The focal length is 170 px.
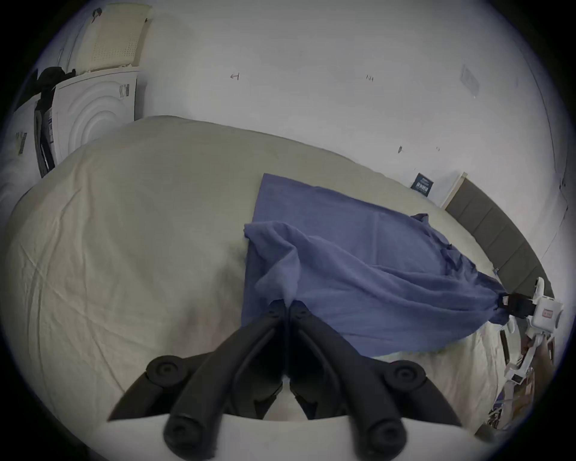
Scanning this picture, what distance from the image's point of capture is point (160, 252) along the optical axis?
0.518 feet

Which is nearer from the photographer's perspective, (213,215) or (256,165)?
(213,215)

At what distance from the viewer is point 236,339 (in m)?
0.07

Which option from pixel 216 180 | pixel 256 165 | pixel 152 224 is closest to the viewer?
pixel 152 224

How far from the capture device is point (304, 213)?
0.931 feet

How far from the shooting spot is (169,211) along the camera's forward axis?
203mm

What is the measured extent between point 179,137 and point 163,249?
1.595 ft

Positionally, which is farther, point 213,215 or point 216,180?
point 216,180

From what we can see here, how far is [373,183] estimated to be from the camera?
600 millimetres

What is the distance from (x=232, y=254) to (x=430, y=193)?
1.37 metres

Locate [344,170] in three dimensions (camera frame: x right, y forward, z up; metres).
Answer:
(0.219, 0.609, 0.237)

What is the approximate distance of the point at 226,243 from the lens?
7.75 inches

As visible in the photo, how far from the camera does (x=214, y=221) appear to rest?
217 millimetres

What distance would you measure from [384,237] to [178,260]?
337 mm

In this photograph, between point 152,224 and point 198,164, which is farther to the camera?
point 198,164

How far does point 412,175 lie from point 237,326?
1.23 m

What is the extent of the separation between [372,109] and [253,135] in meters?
0.64

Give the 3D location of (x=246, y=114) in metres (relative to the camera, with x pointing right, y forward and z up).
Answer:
(-0.219, 0.735, 0.609)

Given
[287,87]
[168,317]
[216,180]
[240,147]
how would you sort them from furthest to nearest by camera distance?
[287,87] → [240,147] → [216,180] → [168,317]

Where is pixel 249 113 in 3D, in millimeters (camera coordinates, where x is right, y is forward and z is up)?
(-199, 732, 609)

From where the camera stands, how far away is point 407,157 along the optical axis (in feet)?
2.67

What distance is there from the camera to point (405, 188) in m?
0.80

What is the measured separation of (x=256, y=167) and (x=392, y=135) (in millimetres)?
851
